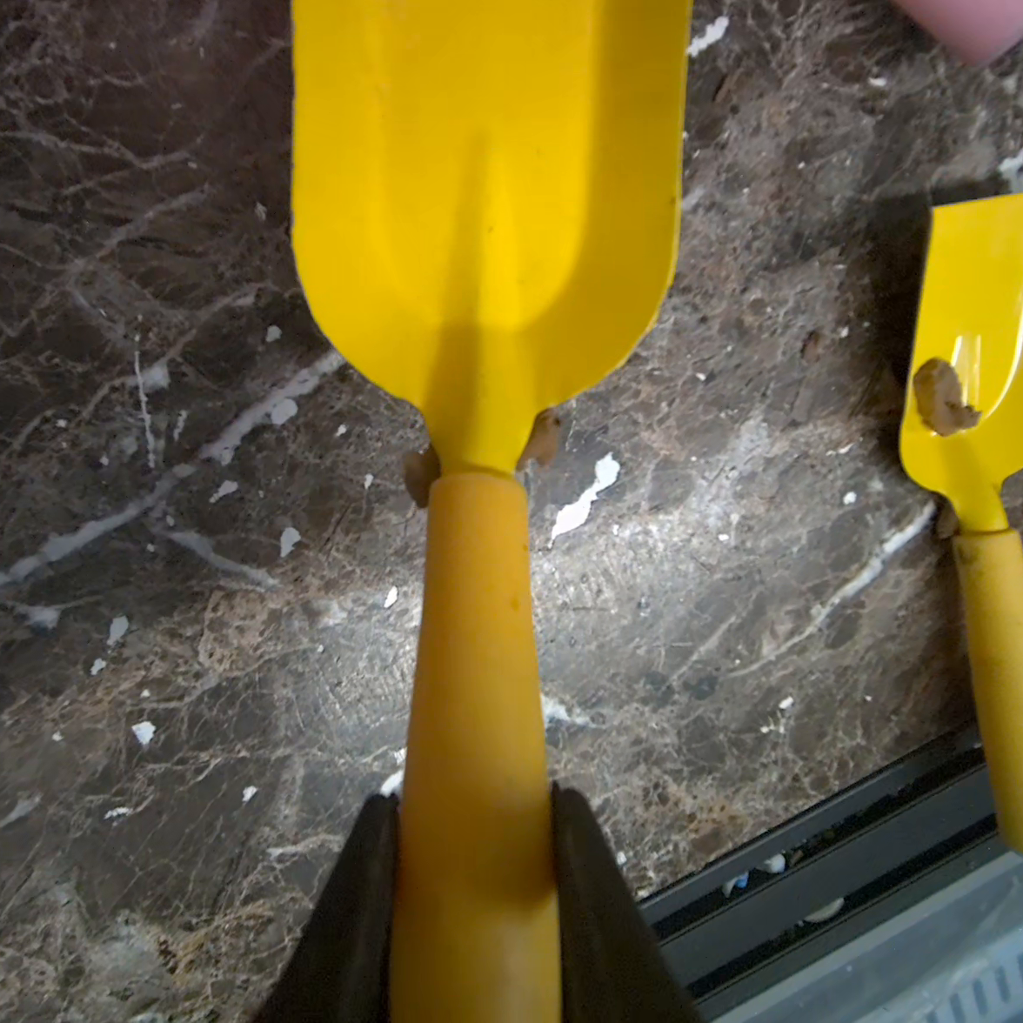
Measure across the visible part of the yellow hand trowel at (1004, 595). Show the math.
True span ≈ 19.5 cm
Edges: (998, 824), (1015, 195)
Span in pixels = √((1015 − 998)² + (824 − 195)²) = 629 px
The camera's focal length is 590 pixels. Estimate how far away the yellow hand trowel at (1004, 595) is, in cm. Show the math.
Depth = focal length × true span ÷ span in pixels = 590 × 19.5 ÷ 629 = 18.3 cm
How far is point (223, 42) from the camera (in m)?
0.157
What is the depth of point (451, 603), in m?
0.089
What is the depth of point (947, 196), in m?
0.195
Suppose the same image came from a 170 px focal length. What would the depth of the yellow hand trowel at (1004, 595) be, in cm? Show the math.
Depth = focal length × true span ÷ span in pixels = 170 × 19.5 ÷ 629 = 5.3 cm
